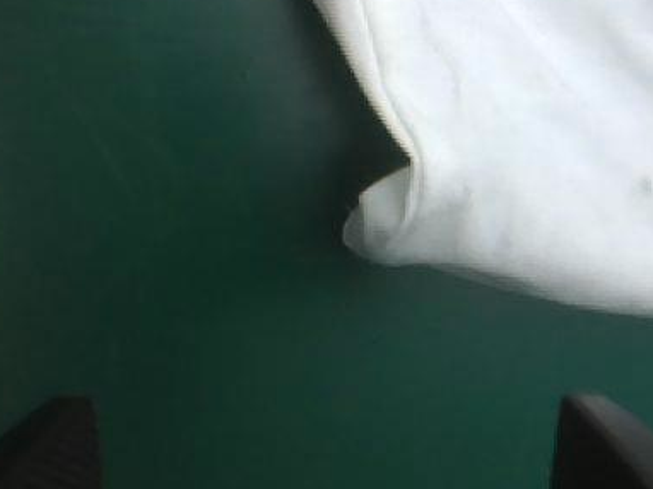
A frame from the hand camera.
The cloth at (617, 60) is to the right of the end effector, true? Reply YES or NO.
YES

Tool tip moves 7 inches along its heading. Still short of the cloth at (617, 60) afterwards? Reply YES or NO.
NO

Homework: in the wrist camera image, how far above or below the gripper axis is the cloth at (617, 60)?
To line the gripper up with the cloth at (617, 60) in its own frame, it must move 1.6 inches up.

